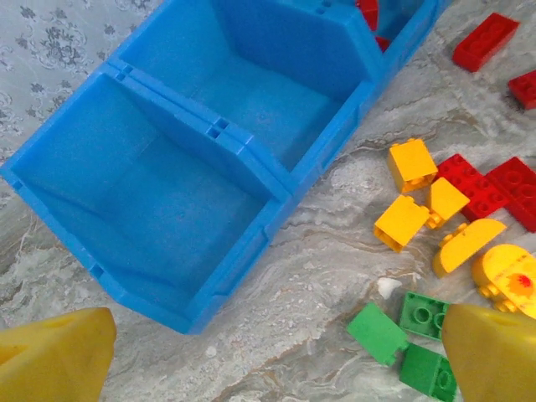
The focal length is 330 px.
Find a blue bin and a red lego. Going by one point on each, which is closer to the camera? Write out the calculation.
Blue bin: at (170, 169), depth ≈ 40.3 cm
Red lego: at (490, 37), depth ≈ 35.1 cm
Compare the depths: 35.1 < 40.3
Answer: red lego
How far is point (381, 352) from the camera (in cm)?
25.8
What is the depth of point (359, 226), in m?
0.330
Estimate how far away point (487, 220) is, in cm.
27.6
